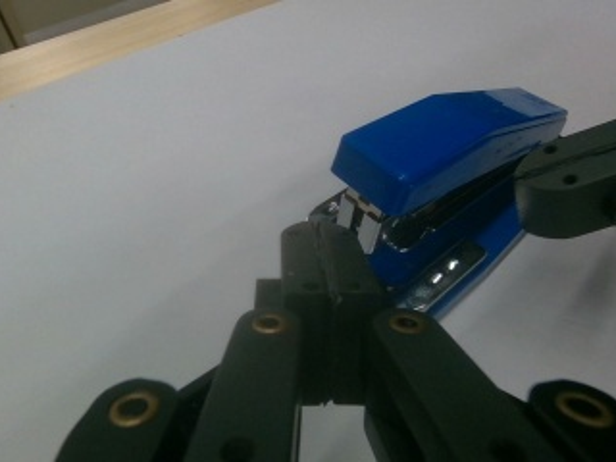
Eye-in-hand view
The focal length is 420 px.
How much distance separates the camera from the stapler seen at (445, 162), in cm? 11.3 centimetres.
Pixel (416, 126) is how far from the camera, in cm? 11.9 centimetres.
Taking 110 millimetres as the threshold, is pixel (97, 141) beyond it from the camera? Yep.
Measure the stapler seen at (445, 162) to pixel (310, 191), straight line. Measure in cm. 7.9 centimetres.
